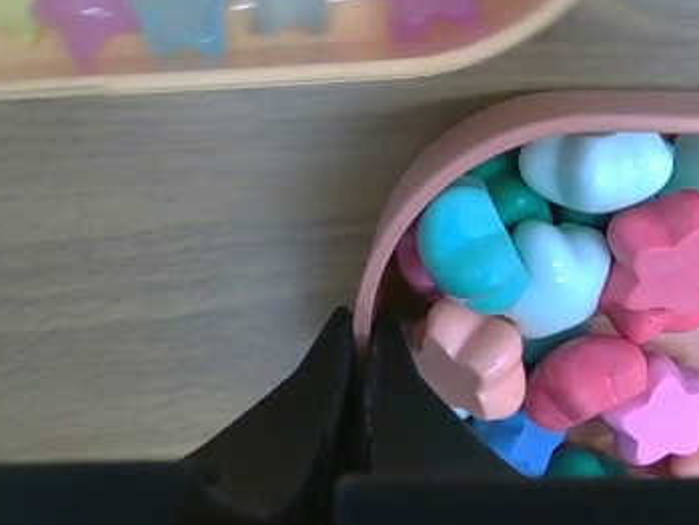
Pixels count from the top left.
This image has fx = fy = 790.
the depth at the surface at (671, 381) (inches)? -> The distance between the lens and the surface at (671, 381) is 5.9 in.
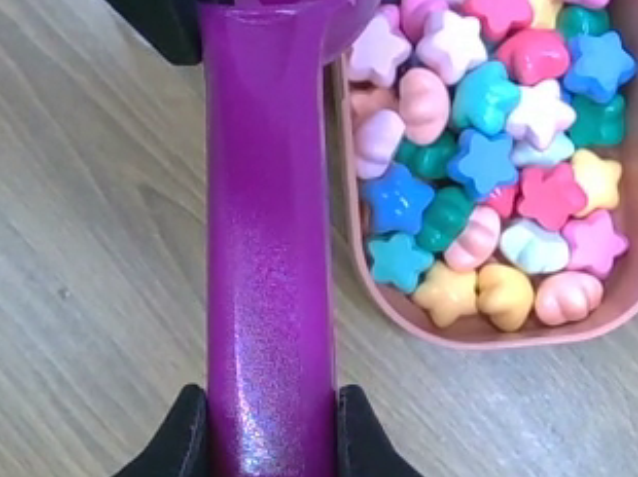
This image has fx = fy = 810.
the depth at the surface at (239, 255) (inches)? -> The distance between the lens and the surface at (239, 255) is 5.3 in.
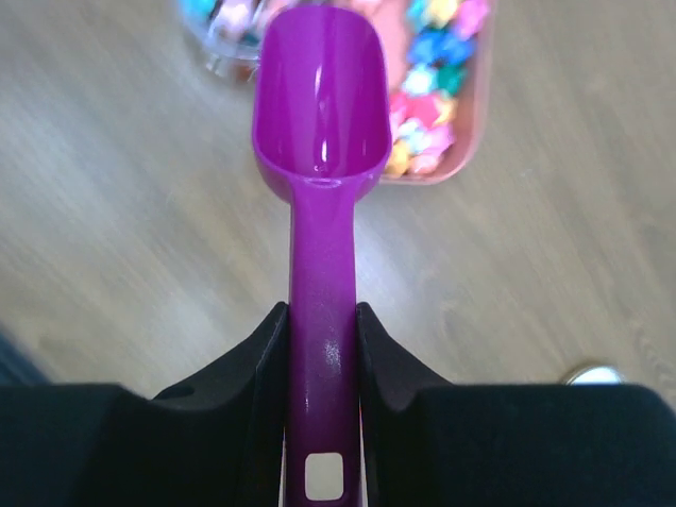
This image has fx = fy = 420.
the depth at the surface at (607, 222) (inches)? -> The distance between the lens and the surface at (607, 222) is 14.5 in.
